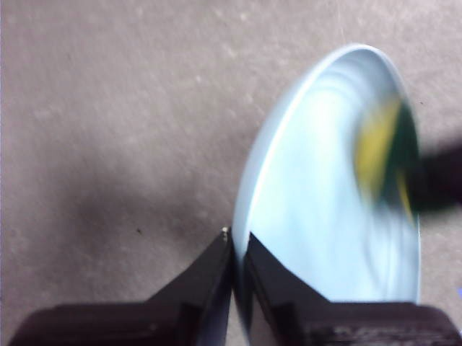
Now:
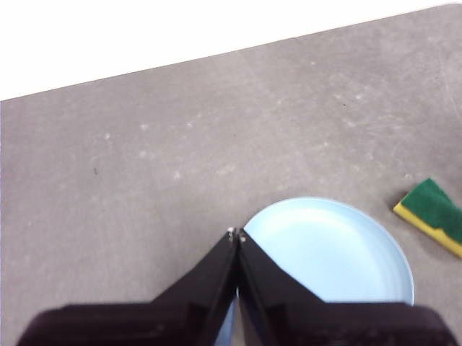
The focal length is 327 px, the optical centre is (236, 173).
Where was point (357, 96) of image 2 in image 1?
[242, 15]
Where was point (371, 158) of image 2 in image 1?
[250, 100]
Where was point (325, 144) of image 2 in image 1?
[197, 79]
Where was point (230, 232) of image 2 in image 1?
on the gripper
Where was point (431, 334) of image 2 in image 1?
on the gripper
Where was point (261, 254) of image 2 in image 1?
on the gripper
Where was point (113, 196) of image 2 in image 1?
out of view
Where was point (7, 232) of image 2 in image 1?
out of view
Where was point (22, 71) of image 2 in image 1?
out of view
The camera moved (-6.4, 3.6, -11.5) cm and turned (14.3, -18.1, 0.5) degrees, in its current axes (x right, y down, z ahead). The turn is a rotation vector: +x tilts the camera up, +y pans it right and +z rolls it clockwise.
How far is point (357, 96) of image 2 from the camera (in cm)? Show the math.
In image 1: (242, 15)
Lens distortion: small
Without the rotation = (242, 15) rotated by (-14.3, 18.1, -0.5) degrees = (344, 101)
Disparity in x = 344 - 357 = -13 px
Pixels from centre = 344 - 236 = 108 px
Depth = (focal length * move right - pixels from centre * move ahead) / disparity = (327 * (-6.4) - 108 * (-11.5)) / (-13) = (-2092.8 - (-1242)) / (-13) = -850.8 / (-13) = 65.4 cm
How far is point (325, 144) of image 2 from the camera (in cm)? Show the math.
In image 1: (197, 79)
Lens distortion: small
Without the rotation = (197, 79) rotated by (-14.3, 18.1, -0.5) degrees = (301, 163)
Disparity in x = 301 - 325 = -24 px
Pixels from centre = 301 - 236 = 65 px
Depth = (focal length * move right - pixels from centre * move ahead) / disparity = (327 * (-6.4) - 65 * (-11.5)) / (-24) = (-2092.8 - (-747.5)) / (-24) = -1345.3 / (-24) = 56.1 cm
